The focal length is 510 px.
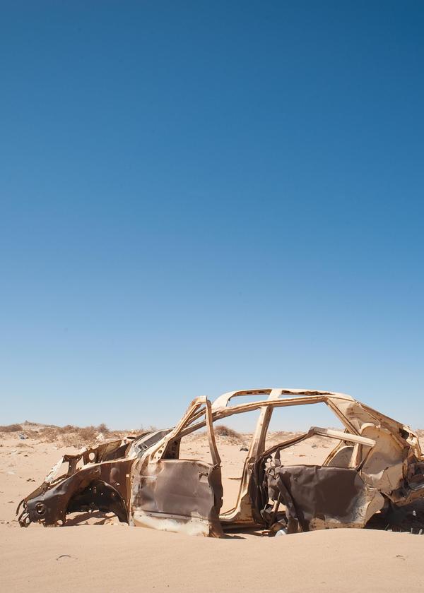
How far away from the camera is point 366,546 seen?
4812mm

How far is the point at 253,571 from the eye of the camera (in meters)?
4.24

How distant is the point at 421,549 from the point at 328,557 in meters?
0.94

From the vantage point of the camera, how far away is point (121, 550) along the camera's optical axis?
4961 mm

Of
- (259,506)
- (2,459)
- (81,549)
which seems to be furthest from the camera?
(2,459)

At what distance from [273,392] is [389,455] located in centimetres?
157

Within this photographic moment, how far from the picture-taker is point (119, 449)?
27.0 feet

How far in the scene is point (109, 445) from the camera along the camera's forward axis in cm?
823

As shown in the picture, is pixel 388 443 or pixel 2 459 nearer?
pixel 388 443

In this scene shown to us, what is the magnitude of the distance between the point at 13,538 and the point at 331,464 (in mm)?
4146

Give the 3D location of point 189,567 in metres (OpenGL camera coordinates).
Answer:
(-0.20, -2.33, -4.40)

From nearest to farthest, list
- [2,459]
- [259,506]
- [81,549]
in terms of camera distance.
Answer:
[81,549]
[259,506]
[2,459]

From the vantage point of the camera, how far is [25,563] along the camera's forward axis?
15.2 ft

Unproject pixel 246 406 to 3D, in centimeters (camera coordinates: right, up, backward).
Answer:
(44, -139, -644)

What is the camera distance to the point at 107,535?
570 centimetres

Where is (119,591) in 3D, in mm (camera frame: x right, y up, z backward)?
(-686, -2198, -3807)

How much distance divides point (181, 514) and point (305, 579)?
2.22 m

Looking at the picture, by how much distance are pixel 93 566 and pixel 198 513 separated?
5.18 ft

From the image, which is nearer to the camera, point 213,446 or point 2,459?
point 213,446

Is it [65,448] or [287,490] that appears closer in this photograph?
[287,490]

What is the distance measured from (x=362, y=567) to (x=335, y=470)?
1.43 meters

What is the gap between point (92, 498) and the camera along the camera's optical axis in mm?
6988

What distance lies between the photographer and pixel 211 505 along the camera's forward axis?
568 cm
